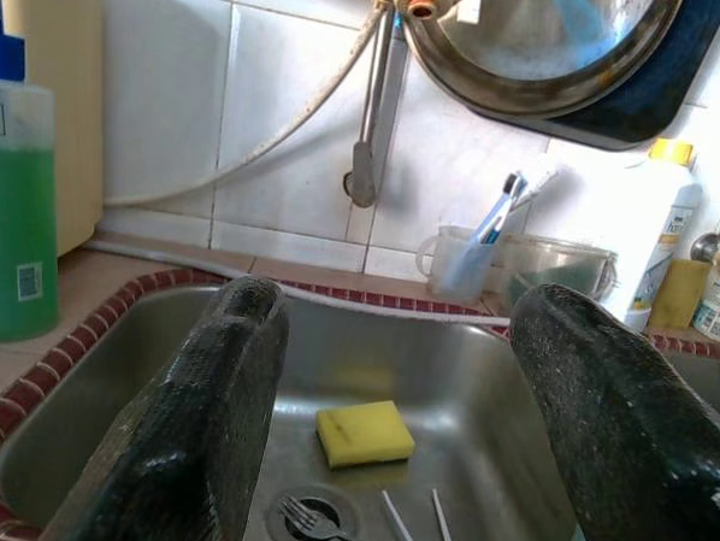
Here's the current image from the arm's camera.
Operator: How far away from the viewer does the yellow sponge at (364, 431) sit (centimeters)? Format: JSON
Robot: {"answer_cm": 52.6}
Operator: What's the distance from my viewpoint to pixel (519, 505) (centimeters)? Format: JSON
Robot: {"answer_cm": 45.1}
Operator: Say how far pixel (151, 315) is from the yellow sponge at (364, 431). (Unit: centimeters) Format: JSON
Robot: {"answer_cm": 25.3}
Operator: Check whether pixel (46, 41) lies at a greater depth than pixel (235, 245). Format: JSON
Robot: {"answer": false}
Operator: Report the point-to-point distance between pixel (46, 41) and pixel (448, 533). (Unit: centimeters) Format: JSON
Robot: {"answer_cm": 54.1}
